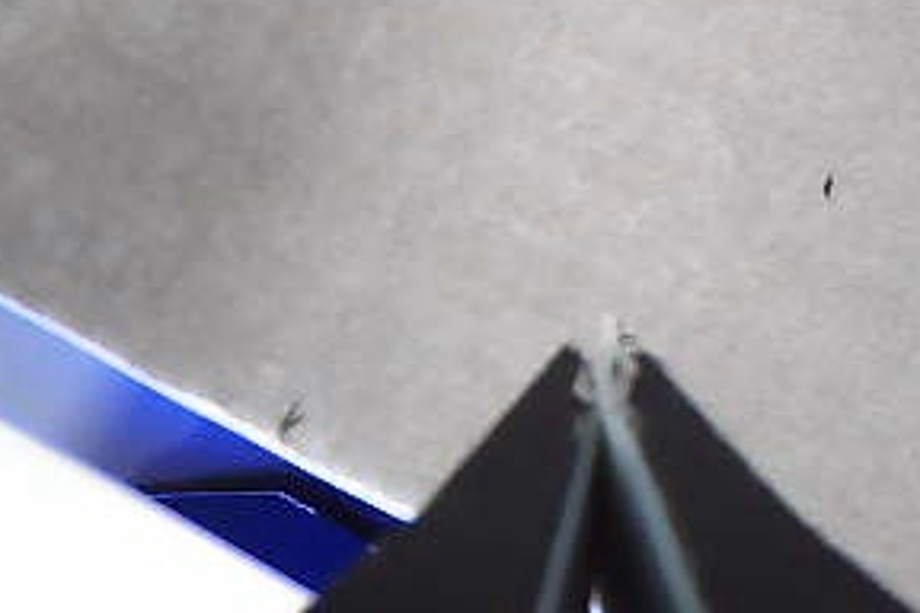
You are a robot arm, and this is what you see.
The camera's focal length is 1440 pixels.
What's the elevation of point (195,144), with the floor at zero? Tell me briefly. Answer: It's 0.000m up.
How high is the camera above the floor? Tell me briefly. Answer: It's 0.389m up.
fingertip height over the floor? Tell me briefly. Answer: I'd estimate 0.255m.
